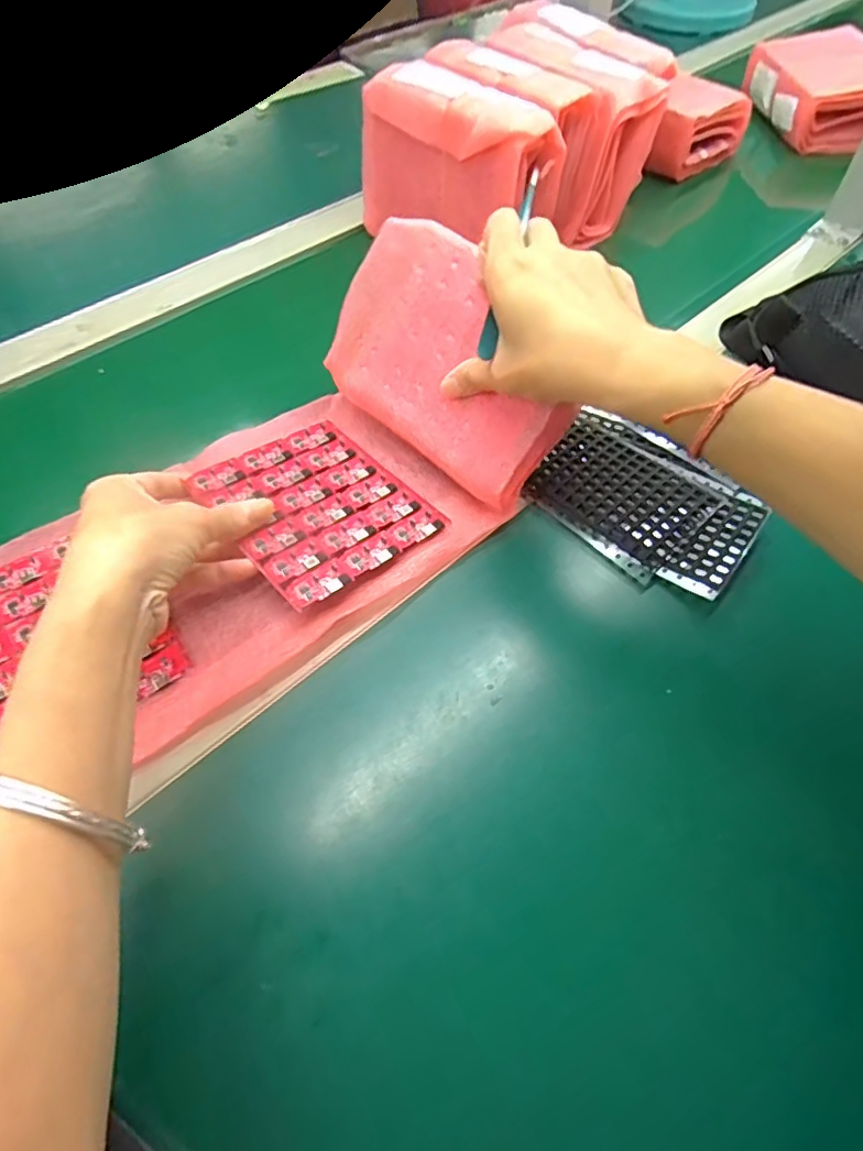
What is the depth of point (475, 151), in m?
0.47
